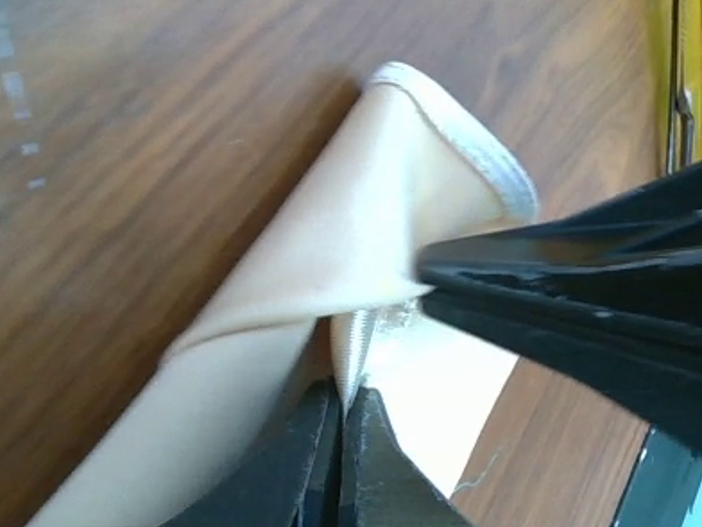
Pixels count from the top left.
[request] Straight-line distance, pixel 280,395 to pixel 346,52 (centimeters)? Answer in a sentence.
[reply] Pixel 346,52 lies at a distance from pixel 280,395 of about 7.8 cm.
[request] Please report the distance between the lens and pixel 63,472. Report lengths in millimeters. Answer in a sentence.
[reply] The camera is separated from pixel 63,472 by 119 mm.
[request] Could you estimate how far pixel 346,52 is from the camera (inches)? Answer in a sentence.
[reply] The camera is separated from pixel 346,52 by 6.2 in.
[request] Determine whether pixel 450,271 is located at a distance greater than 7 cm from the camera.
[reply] Yes.
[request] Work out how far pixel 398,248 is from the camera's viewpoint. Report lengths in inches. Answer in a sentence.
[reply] Along the camera's viewing axis, pixel 398,248 is 5.5 in out.
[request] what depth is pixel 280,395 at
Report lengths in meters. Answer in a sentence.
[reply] The range from the camera to pixel 280,395 is 0.130 m.
